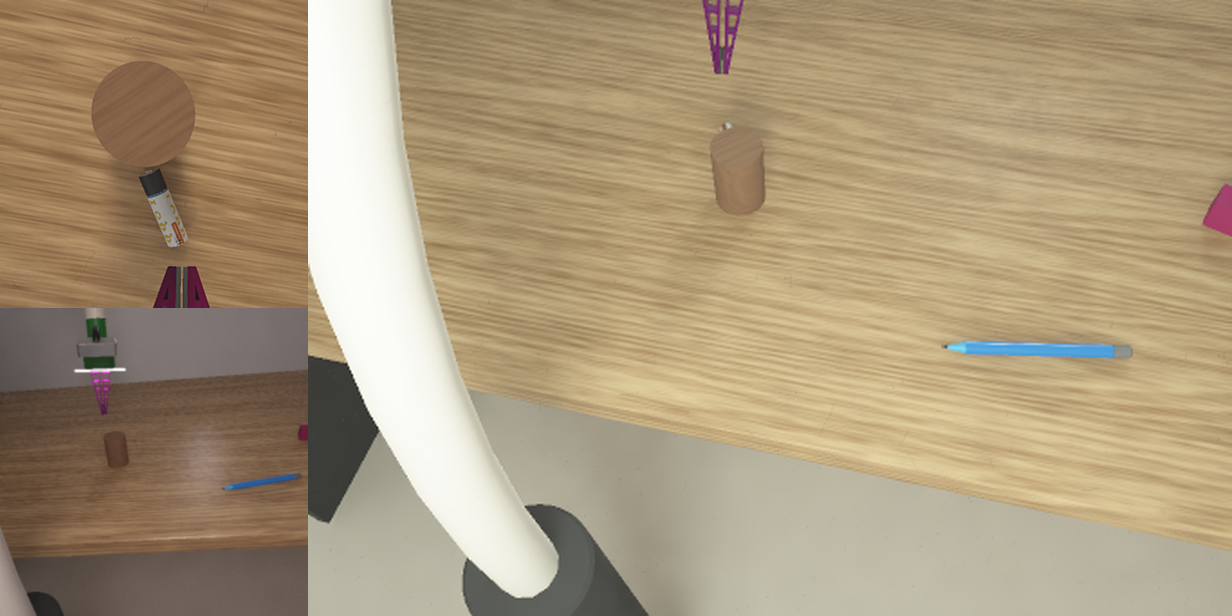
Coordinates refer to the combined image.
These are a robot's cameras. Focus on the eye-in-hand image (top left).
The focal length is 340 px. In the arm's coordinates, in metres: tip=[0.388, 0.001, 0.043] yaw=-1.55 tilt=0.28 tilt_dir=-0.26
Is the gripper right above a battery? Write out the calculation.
Battery: pixel (163, 207)
Going straight down, the gripper lands at: (173, 219)
Gap right in the image ≈ -0.006 m
Gap up in the image ≈ 0.009 m
Image right, in the arm's axes = (cos(yaw), sin(yaw)) = (cos(-1.55), sin(-1.55)) = (0.021, -1.000)
Image up, in the arm's axes = (-sin(yaw), cos(yaw)) = (1.000, 0.021)
Move = gap right * image right + gap up * image up = -0.006 * (0.021, -1.000) + 0.009 * (1.000, 0.021) = (0.009, 0.006) m
Target = tip + move = (0.388, 0.001) + (0.009, 0.006) = (0.397, 0.007) m
Length of the move = sqrt(0.009^2 + 0.006^2) = 0.011 m
Lined up (within 0.02 m)? 0.011 < 0.02, so yes
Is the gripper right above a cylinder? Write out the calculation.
Cylinder: pixel (143, 114)
Going straight down, the gripper lands at: (173, 219)
Gap right in the image ≈ -0.016 m
Gap up in the image ≈ 0.064 m
Image right, in the arm's axes = (cos(yaw), sin(yaw)) = (cos(-1.55), sin(-1.55)) = (0.021, -1.000)
Image up, in the arm's axes = (-sin(yaw), cos(yaw)) = (1.000, 0.021)
Move = gap right * image right + gap up * image up = -0.016 * (0.021, -1.000) + 0.064 * (1.000, 0.021) = (0.064, 0.017) m
Target = tip + move = (0.388, 0.001) + (0.064, 0.017) = (0.452, 0.018) m
Length of the move = sqrt(0.064^2 + 0.017^2) = 0.066 m
Lined up (within 0.02 m)? 0.066 >= 0.02, so no
